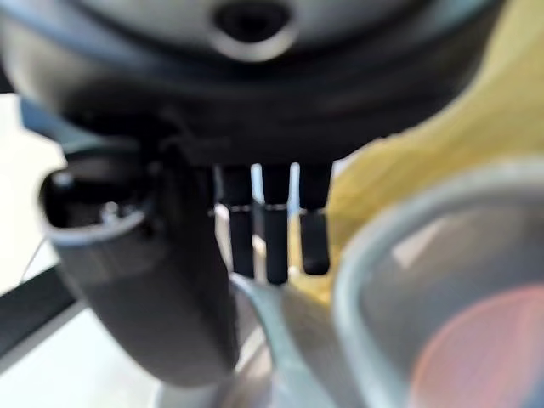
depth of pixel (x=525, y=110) 11.8 centimeters
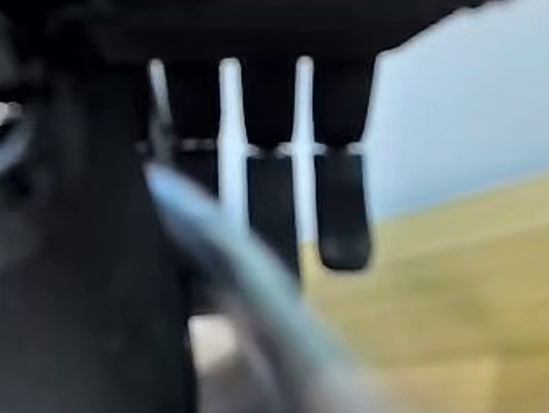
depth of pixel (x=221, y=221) 10.3 centimeters
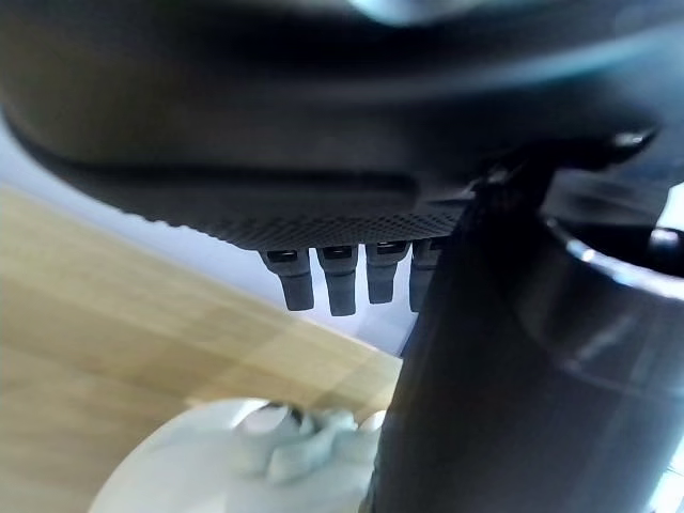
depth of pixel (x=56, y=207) 14.4 centimeters
